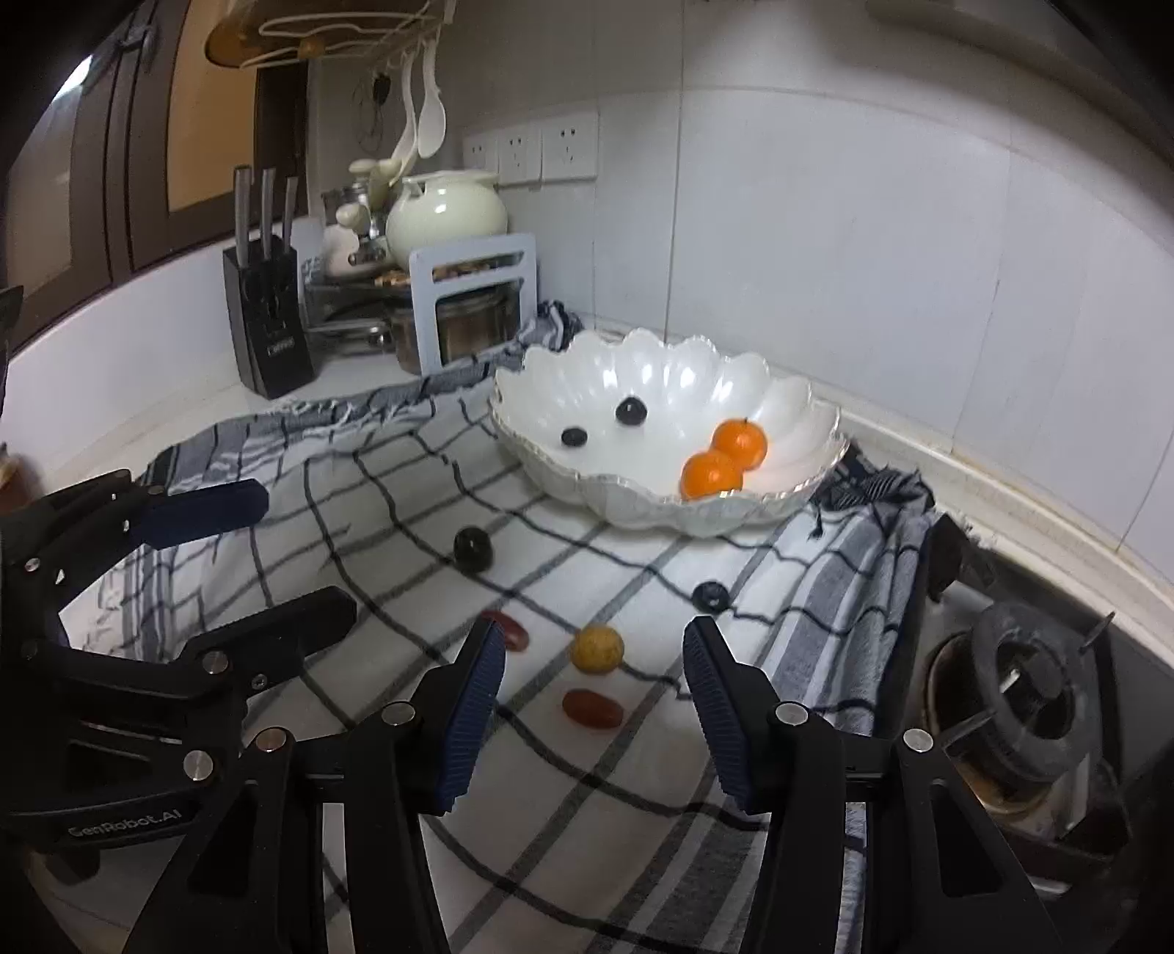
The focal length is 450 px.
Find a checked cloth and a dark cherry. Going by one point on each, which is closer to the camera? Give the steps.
Checked cloth: pixel (580, 839), depth ≈ 15.3 cm
Dark cherry: pixel (470, 544), depth ≈ 26.9 cm
Compare the depths: 15.3 < 26.9
Closer to the camera: checked cloth
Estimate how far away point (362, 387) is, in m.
0.525
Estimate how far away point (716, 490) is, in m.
0.300
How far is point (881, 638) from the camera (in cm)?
18.9
